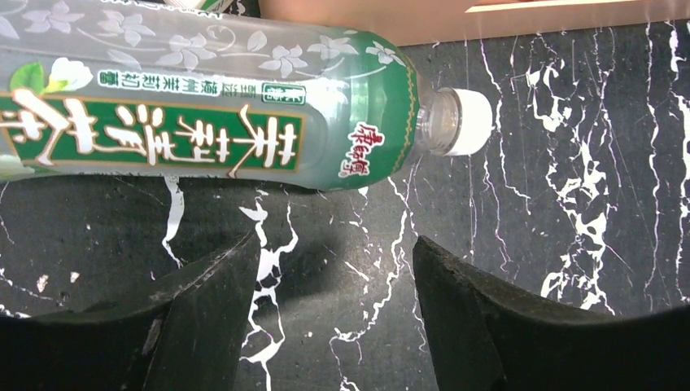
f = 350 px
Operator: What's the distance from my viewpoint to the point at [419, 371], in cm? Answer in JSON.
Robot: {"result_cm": 20.6}
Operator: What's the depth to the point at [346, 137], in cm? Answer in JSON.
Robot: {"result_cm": 11.8}
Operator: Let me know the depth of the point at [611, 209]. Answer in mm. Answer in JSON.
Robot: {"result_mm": 242}
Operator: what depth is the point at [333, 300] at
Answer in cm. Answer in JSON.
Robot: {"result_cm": 18.7}
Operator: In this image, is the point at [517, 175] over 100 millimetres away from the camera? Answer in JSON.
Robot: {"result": true}
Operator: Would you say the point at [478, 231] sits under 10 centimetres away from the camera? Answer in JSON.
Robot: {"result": false}
